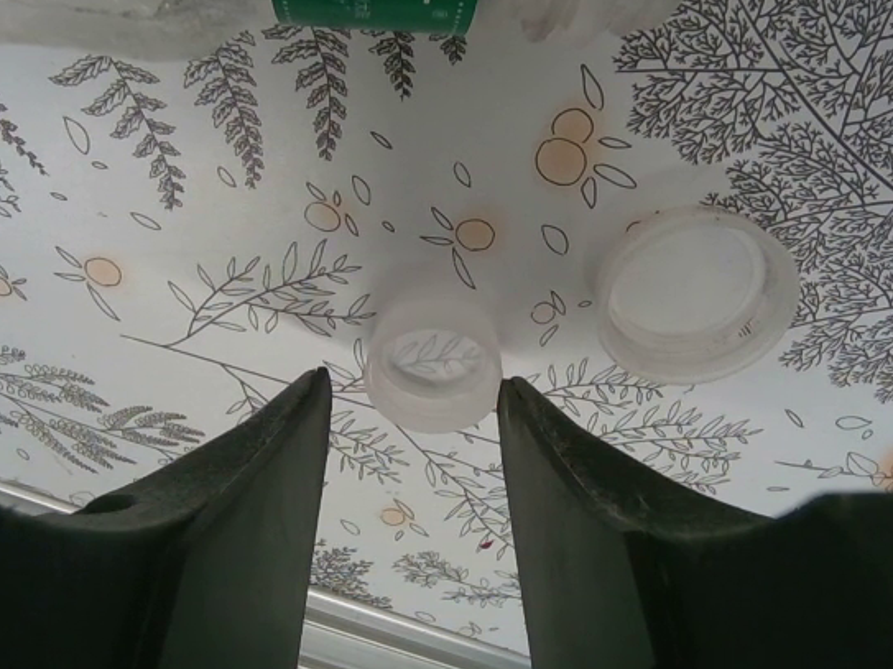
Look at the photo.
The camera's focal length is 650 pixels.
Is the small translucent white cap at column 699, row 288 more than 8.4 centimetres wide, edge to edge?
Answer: nope
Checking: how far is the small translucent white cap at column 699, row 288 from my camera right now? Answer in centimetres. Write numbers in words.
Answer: fifteen centimetres
